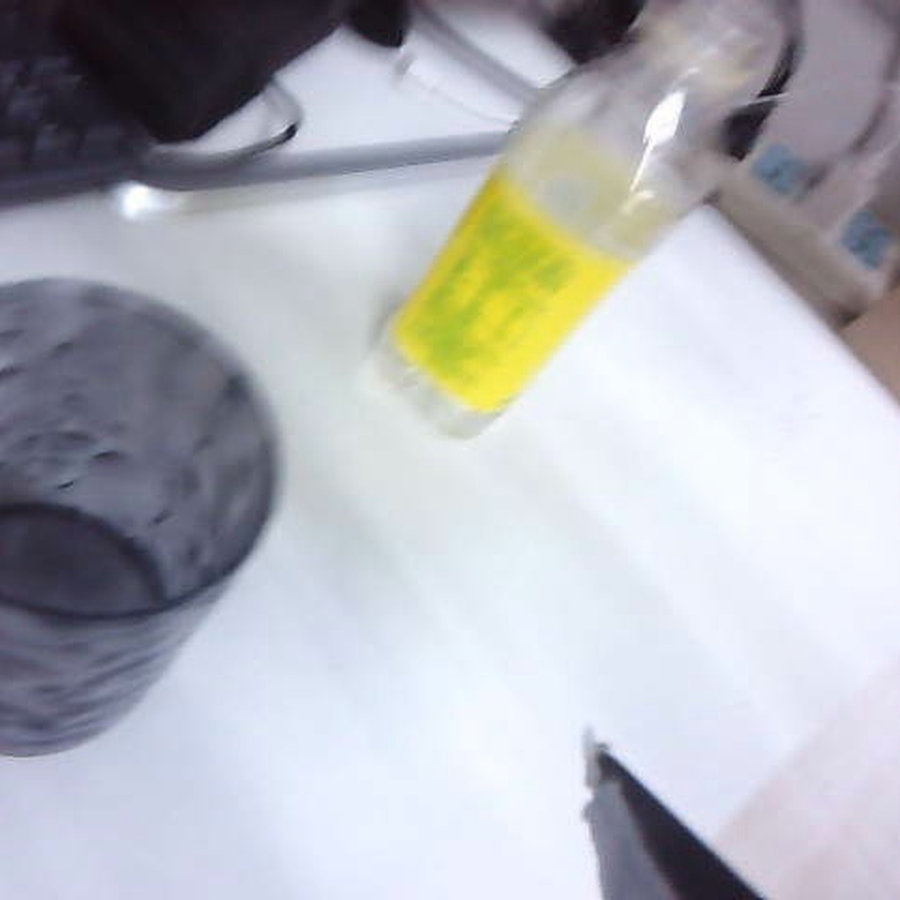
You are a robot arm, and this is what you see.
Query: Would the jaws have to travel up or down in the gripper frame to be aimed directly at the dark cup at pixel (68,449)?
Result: down
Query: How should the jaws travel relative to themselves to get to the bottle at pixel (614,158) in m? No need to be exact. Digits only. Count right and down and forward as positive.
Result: +0.08, -0.03, +0.19
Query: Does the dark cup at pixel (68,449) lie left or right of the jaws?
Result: left
